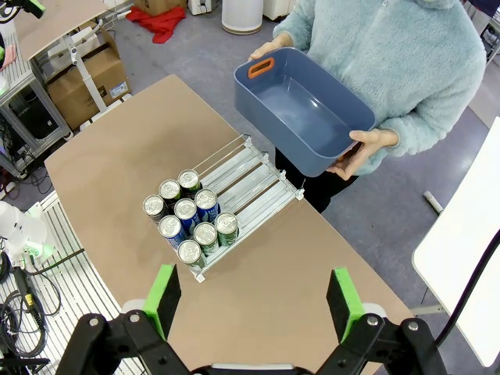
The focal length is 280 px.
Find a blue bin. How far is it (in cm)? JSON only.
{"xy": [306, 112], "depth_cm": 66.6}
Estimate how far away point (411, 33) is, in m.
0.42
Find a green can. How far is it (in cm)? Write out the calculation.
Pixel: (226, 222)
Edges: (217, 231), (237, 226)
Apparent size = √((237 - 217)² + (231 - 226)²) = 21 px
Real size ≈ 4.7 cm
Depth = focal length · real size / apparent size = 280 · 4.7 / 21 = 62.7 cm
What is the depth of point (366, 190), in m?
1.86
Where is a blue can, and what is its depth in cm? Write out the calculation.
Pixel: (205, 199)
Edges: (197, 208), (217, 203)
Apparent size = √((217 - 197)² + (208 - 203)²) = 21 px
Real size ≈ 4.8 cm
Depth = focal length · real size / apparent size = 280 · 4.8 / 21 = 64.0 cm
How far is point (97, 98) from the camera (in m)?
1.73
